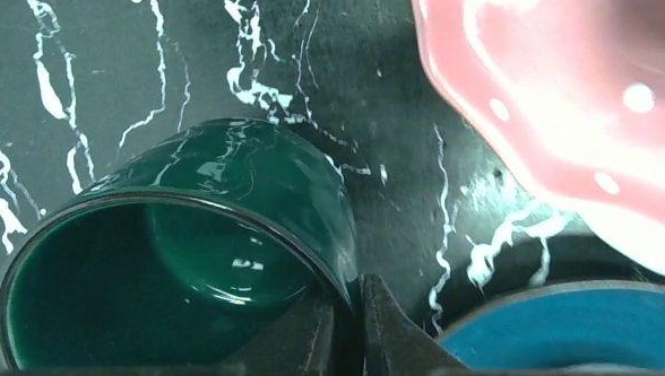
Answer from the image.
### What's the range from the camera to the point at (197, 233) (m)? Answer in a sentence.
The point at (197, 233) appears at a camera distance of 0.174 m.

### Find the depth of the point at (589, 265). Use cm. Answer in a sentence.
The estimated depth of the point at (589, 265) from the camera is 21.5 cm.

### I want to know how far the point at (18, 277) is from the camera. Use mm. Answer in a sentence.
The point at (18, 277) sits 115 mm from the camera.

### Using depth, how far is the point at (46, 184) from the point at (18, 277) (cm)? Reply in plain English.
Straight-line distance, the point at (46, 184) to the point at (18, 277): 17.0 cm.

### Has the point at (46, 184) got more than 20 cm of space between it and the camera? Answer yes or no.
Yes.

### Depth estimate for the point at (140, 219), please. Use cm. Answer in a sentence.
The distance between the lens and the point at (140, 219) is 16.7 cm.

